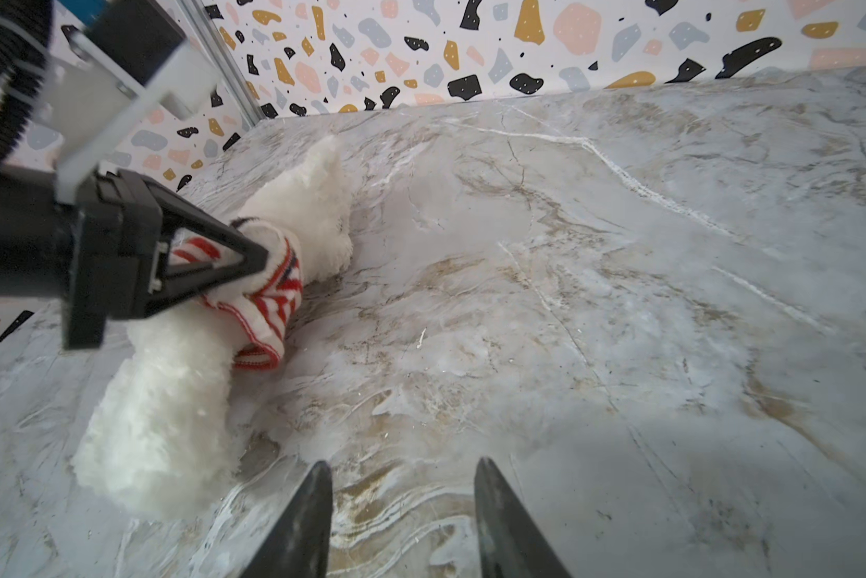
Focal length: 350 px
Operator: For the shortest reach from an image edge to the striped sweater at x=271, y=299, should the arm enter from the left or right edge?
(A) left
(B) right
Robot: (A) left
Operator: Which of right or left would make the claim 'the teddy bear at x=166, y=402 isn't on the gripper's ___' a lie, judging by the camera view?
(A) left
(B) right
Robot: (A) left
